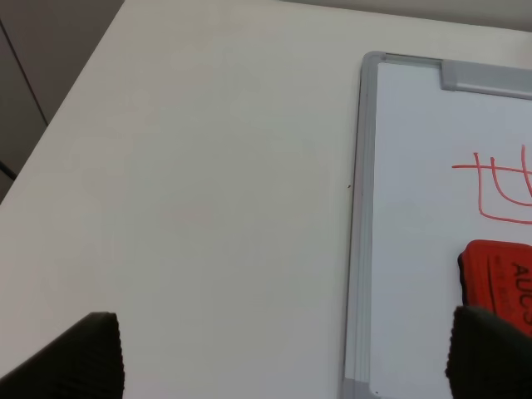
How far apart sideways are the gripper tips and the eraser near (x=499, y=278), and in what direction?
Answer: 166 mm right to line up with the eraser near (x=499, y=278).
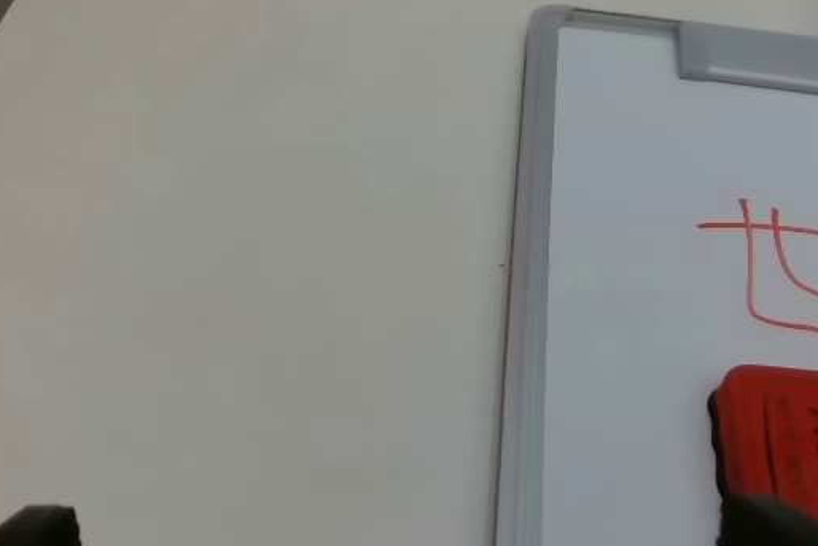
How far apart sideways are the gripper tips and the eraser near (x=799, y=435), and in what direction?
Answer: 165 mm right to line up with the eraser near (x=799, y=435).
